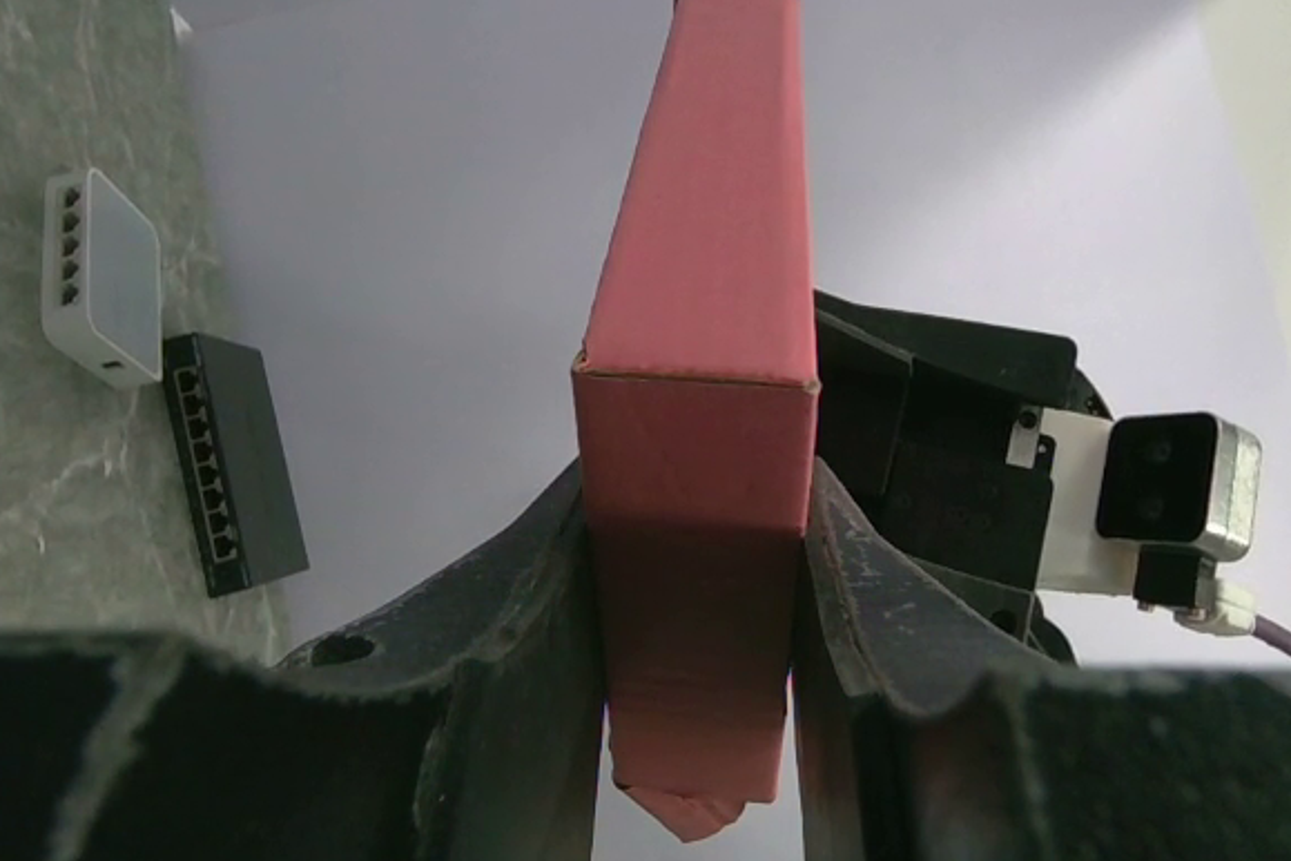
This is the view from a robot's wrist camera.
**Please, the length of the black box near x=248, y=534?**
Approximately 0.157 metres.

